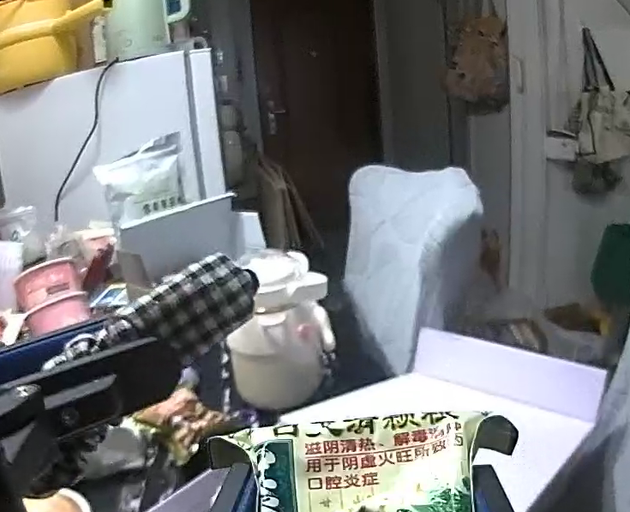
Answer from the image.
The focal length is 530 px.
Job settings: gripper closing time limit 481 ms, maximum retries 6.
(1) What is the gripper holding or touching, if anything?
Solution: It is holding a green and cream packet with Chinese writing on it.
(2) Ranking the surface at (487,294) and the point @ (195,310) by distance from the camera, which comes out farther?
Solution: It's the surface at (487,294).
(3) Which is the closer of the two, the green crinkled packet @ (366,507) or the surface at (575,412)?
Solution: It looks like the green crinkled packet @ (366,507) is nearer.
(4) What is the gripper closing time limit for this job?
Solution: 481 ms
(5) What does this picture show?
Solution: It shows a cluttered room with a covered chair, a white appliance, an open pale box, a checkered folded umbrella and bags hanging near a door, with a printed packet at the gripper in front.
